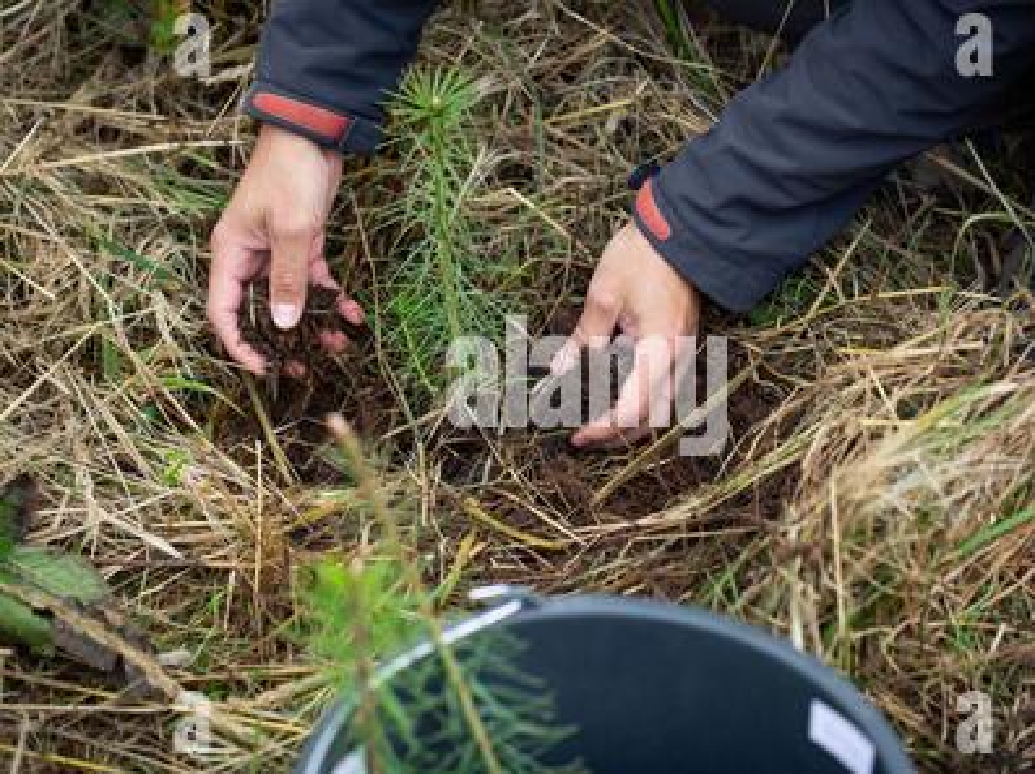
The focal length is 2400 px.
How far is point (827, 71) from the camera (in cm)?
163.5
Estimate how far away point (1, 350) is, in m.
1.679
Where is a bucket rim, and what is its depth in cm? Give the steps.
Position in the image: (645, 613)
Opposite edges: (348, 691), (885, 717)
Span in pixels = √((885 - 348)² + (717 - 691)²) = 538 px
Actual span ≈ 28.4 cm
Distance = focal length · actual span / span in pixels = 2400 · 28.4 / 538 = 126.7 cm
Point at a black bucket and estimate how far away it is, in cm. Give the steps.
Position in the image: (666, 699)
Opposite edges: (332, 710), (895, 736)
Span in pixels = √((895 - 332)² + (736 - 710)²) = 564 px
Actual span ≈ 30.6 cm
Distance = focal length · actual span / span in pixels = 2400 · 30.6 / 564 = 130.2 cm
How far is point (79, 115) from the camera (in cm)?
183.4
